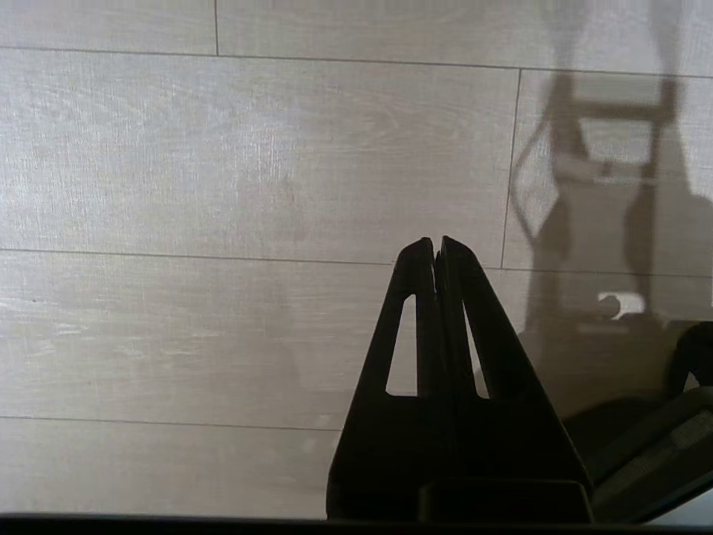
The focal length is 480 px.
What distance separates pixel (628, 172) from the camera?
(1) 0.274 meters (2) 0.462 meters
2
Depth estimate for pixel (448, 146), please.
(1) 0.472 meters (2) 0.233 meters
1
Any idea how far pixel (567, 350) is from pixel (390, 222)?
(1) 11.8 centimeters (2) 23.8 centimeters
2
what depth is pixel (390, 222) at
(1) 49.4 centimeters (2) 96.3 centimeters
1
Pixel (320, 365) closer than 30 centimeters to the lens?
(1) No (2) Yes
1
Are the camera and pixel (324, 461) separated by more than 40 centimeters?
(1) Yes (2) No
1
